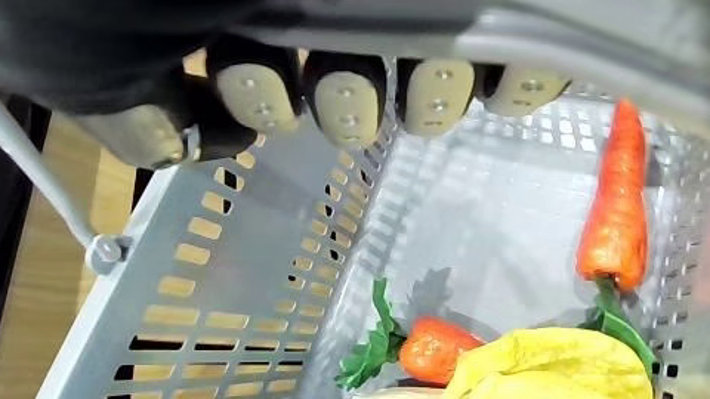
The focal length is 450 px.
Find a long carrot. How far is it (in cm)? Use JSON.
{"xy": [614, 206], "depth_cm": 29.7}
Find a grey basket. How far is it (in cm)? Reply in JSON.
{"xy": [204, 368], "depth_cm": 24.3}
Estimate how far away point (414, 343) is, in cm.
29.5
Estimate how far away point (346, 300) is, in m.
0.33
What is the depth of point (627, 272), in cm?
27.7
